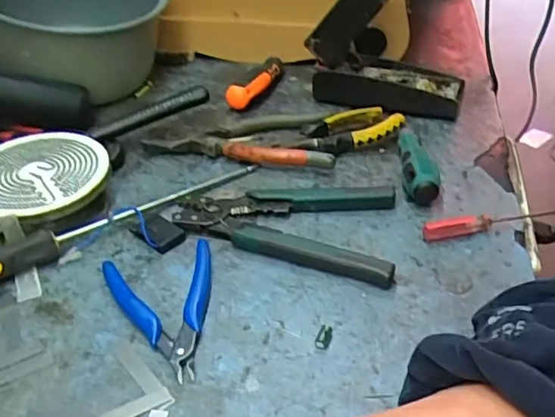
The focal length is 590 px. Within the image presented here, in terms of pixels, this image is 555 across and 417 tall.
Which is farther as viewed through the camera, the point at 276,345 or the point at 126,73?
the point at 126,73

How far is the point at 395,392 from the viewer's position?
1.187 ft

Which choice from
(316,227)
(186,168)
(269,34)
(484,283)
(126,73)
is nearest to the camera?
(484,283)

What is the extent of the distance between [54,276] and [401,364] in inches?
10.47

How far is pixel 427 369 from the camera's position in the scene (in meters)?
0.28

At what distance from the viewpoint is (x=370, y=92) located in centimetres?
64.3

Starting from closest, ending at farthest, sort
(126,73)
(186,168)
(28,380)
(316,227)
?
(28,380)
(316,227)
(186,168)
(126,73)

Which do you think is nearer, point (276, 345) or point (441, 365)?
point (441, 365)

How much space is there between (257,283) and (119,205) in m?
0.16

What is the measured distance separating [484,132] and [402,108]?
8.9 cm

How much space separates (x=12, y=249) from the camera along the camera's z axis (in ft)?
1.44

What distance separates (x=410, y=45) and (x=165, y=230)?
18.68 inches

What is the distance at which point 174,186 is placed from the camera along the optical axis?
548 mm

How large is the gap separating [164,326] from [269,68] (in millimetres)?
420

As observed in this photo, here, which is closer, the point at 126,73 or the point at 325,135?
the point at 325,135

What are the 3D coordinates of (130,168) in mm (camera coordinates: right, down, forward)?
(-143, -39, 574)

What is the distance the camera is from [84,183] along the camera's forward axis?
1.587 feet

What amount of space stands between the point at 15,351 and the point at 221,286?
145 mm

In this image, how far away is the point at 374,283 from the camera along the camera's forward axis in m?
0.44

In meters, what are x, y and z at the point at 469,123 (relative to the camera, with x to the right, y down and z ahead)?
(0.205, -0.090, 0.628)

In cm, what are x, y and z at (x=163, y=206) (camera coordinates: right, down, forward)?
(-9.9, -0.2, 51.2)

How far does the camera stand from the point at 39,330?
16.09 inches

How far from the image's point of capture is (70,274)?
1.482ft
